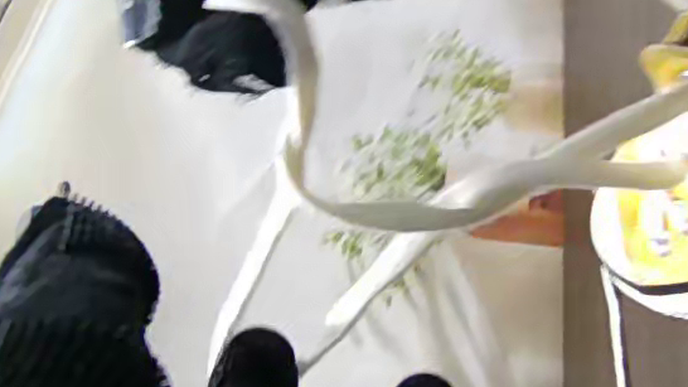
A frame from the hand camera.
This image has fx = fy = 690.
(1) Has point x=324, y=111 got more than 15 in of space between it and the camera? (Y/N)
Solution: Y
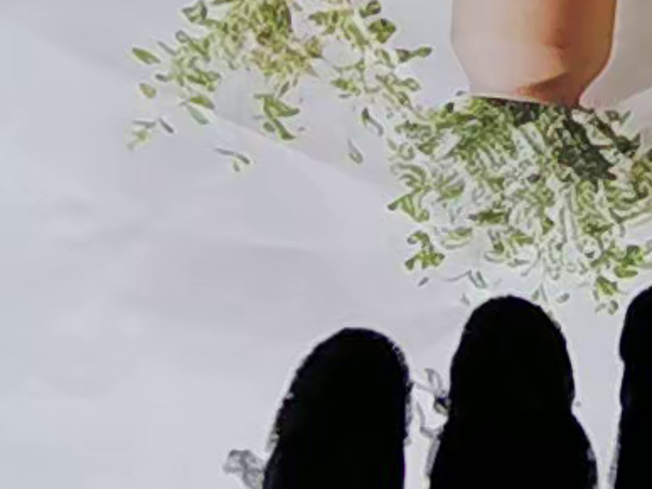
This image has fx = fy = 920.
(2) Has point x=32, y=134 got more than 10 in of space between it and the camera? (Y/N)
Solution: Y
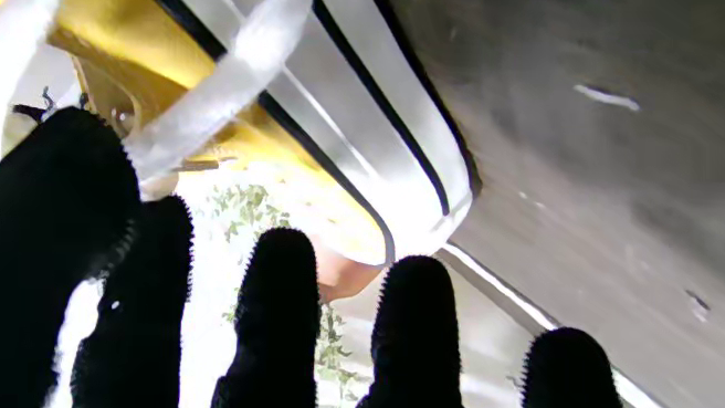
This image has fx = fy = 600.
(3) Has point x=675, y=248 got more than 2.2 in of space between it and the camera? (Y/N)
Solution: Y
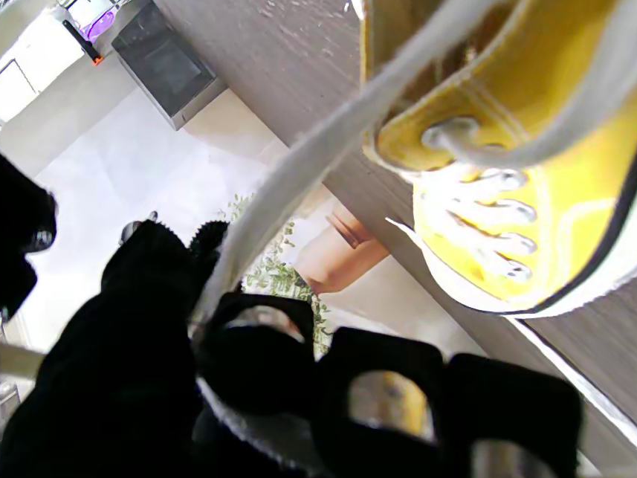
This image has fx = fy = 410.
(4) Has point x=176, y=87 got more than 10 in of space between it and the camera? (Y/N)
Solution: Y
